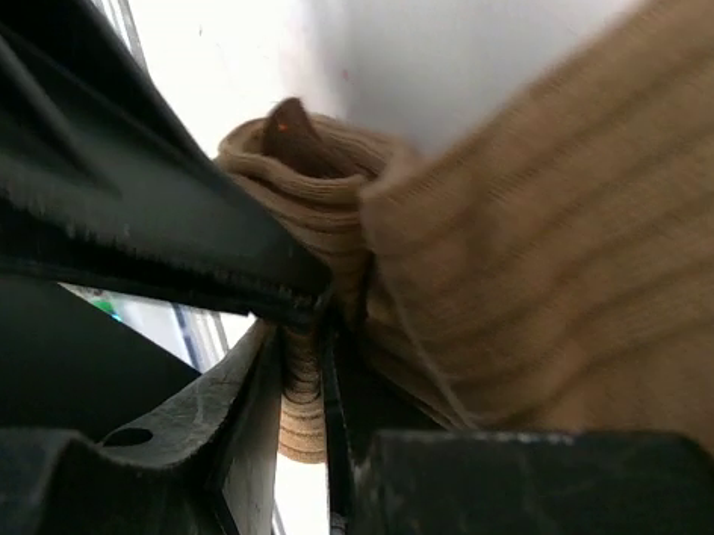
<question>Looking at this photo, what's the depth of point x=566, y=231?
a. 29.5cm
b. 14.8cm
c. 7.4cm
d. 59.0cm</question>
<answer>c. 7.4cm</answer>
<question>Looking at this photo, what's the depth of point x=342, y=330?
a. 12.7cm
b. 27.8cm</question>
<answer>a. 12.7cm</answer>
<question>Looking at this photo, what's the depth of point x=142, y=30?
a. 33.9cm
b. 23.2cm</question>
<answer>b. 23.2cm</answer>
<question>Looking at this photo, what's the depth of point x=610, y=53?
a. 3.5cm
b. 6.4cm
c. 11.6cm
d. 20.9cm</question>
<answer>b. 6.4cm</answer>
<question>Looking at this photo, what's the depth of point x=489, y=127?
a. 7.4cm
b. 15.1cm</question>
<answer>a. 7.4cm</answer>
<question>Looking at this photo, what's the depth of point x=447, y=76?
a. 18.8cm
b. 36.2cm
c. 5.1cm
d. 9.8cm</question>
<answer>d. 9.8cm</answer>
